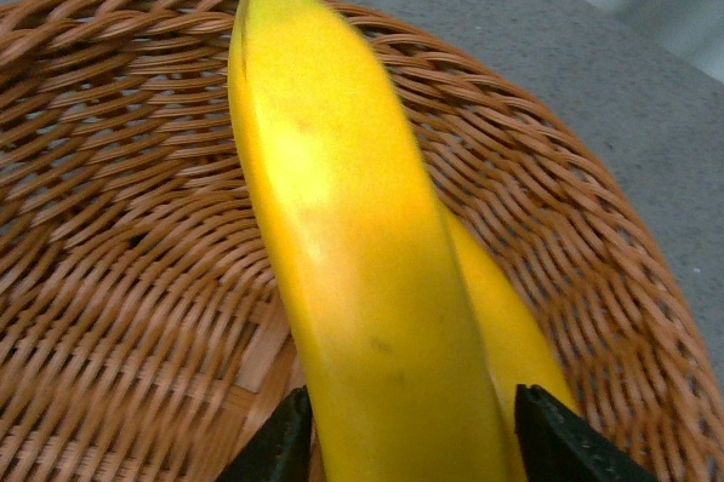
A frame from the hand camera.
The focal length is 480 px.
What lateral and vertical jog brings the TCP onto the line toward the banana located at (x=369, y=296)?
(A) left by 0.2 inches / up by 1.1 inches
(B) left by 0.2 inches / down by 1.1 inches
A
